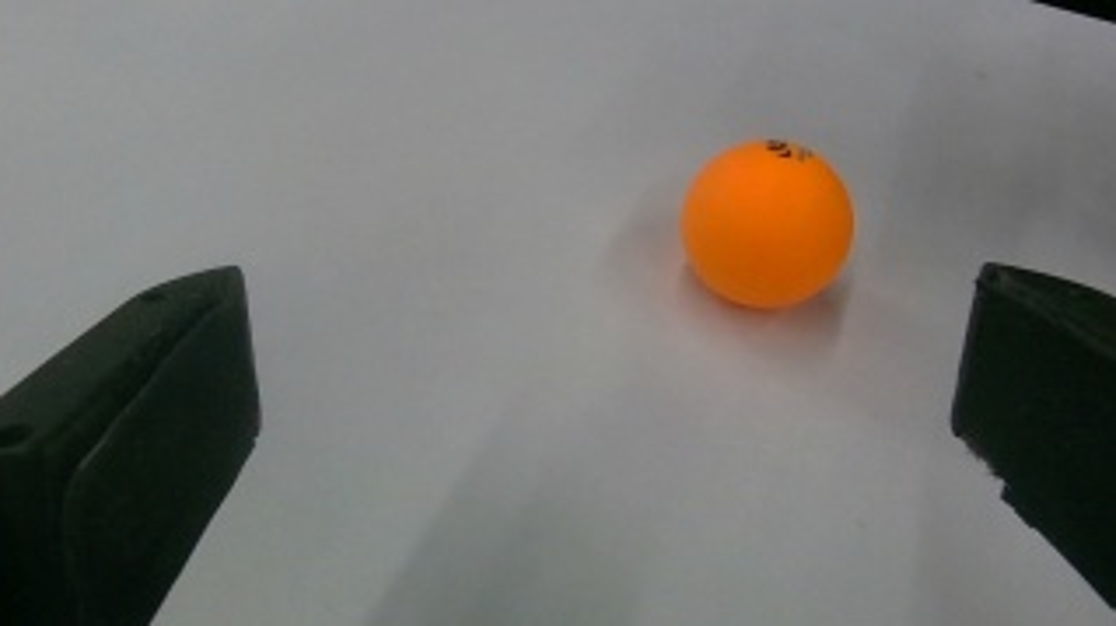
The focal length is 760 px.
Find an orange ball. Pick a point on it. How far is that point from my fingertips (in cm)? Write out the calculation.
Where the fingertips would meet: at (589, 298), depth ~ 11.4 cm
Orange ball: at (767, 208), depth ~ 16.7 cm
Forward = object depth - fingertip depth = 16.7 - 11.4 = 5.3 cm
Right of the fingertips ~ 4.4 cm
Down from the fingertips ~ -1.6 cm
Straight-line distance = sqrt(forward**2 + right**2 + down**2) = sqrt(5.3**2 + 4.4**2 + (-1.6)**2) = 7.1 cm
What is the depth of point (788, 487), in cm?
15.7
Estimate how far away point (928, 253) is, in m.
0.214
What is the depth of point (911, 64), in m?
0.292
